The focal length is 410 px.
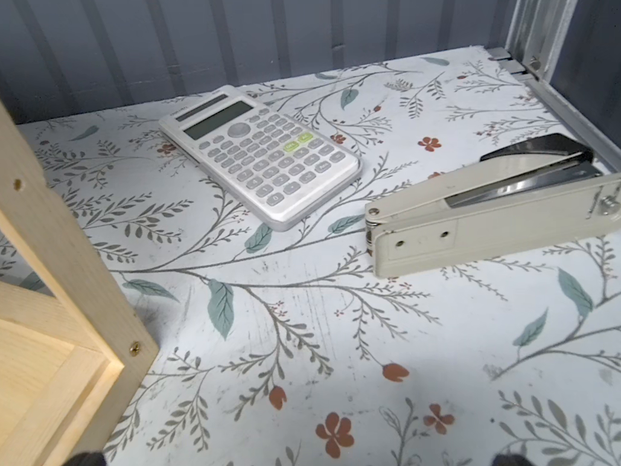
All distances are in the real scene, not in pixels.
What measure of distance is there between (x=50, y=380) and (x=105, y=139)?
0.251m

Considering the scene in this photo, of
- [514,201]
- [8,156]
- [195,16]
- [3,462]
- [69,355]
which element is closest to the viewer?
[8,156]

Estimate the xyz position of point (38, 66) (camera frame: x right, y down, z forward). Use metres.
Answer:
(-0.272, -0.154, 0.403)

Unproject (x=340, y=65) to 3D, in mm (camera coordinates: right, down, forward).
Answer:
(31, -167, 439)

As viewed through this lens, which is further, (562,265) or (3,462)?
(562,265)

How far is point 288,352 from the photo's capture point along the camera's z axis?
21.1 centimetres

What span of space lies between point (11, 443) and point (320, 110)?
312mm

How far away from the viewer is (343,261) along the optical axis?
0.251 meters

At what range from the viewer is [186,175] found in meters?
0.325

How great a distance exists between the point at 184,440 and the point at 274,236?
12.7 centimetres

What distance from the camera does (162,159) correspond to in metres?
0.344

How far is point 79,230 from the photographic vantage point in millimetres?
152

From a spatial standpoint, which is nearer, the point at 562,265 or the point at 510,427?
the point at 510,427

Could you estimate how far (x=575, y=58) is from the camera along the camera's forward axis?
1.291ft

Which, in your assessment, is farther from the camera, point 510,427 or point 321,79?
point 321,79

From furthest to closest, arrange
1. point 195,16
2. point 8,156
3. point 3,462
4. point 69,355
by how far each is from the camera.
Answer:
point 195,16
point 69,355
point 3,462
point 8,156

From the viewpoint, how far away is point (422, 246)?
23.3cm

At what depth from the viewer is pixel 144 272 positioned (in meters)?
0.257

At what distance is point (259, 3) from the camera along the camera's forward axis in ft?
1.285

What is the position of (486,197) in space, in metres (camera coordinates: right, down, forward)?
(0.103, -0.019, 0.242)

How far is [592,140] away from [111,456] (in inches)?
15.03

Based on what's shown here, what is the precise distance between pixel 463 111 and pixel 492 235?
6.18 inches

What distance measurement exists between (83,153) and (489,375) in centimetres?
35.8
